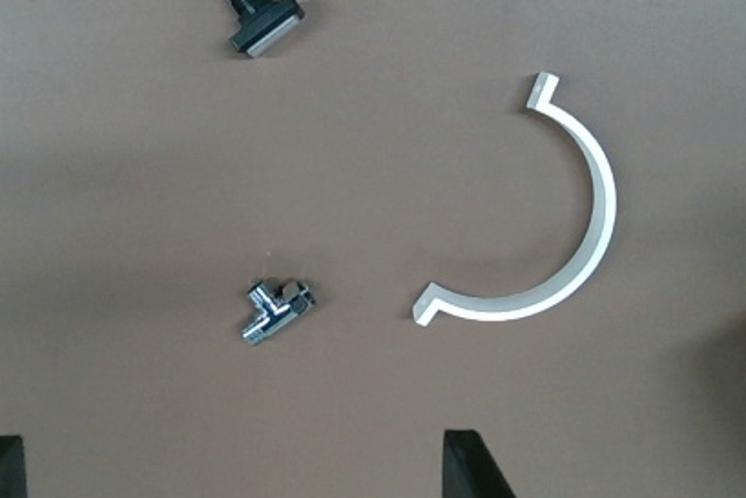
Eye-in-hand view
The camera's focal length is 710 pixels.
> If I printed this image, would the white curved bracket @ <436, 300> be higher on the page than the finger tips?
Yes.
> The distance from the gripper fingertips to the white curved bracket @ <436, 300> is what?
35.6 centimeters.
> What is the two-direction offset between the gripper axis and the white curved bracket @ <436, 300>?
Right 11.8 centimeters, down 5.1 centimeters.
